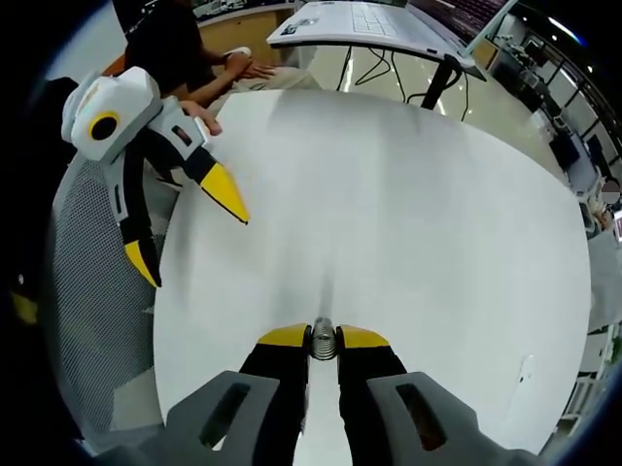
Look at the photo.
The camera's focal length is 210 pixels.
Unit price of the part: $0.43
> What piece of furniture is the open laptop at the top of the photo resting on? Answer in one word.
Desk
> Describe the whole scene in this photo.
A gripper with yellow-tipped fingers is at the bottom of the view, over a white table. Another gripper with yellow tips is at the upper left, near a seated person in dark clothing. Behind the table there is a desk with a laptop and hanging cables, in a bright indoor room.
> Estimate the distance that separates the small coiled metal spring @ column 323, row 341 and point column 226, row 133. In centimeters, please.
roughly 31.8 cm
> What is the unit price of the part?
The unit price of the part is $0.43.
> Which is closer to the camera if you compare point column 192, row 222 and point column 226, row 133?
That would be point column 192, row 222.
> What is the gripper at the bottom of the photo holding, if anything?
It is holding a small, ridged, silvery metal piece that looks like a coiled spring between its yellow tips.
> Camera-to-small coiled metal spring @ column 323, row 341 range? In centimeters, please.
The depth is 10.1 cm.
